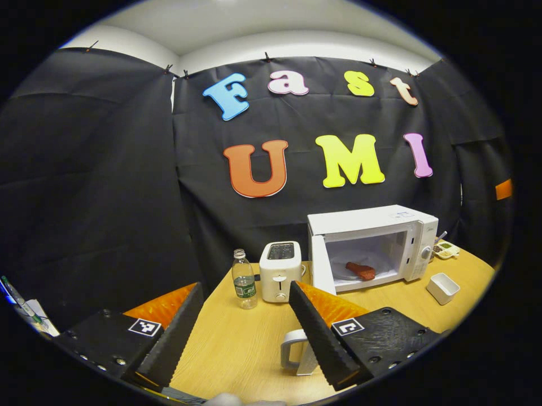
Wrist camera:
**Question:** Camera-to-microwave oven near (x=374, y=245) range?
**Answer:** Roughly 59.8 cm

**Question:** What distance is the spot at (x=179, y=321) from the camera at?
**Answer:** Roughly 7.3 cm

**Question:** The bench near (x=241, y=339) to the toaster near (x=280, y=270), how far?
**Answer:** Roughly 23.3 cm

